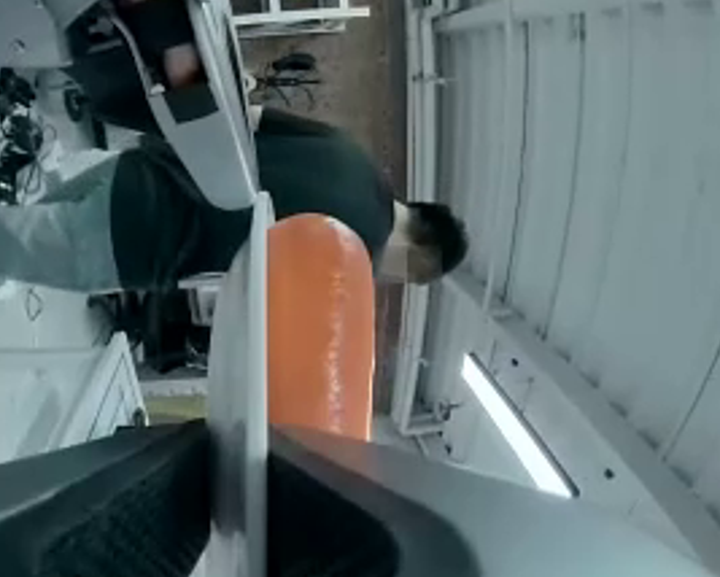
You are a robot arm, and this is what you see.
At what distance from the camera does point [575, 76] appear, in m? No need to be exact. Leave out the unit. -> 2.0
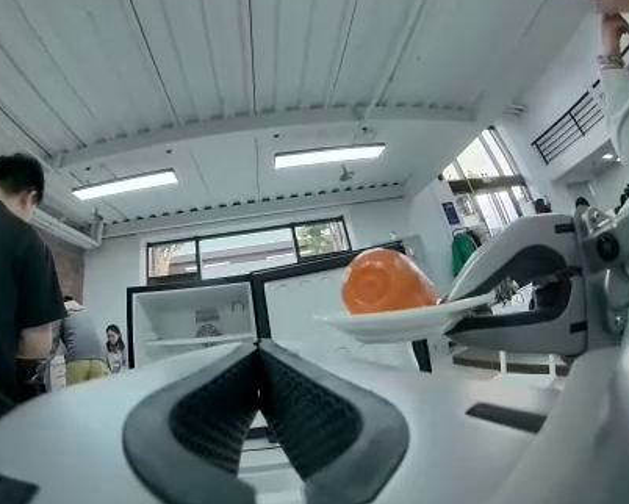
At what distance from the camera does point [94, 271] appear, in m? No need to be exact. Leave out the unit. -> 2.8
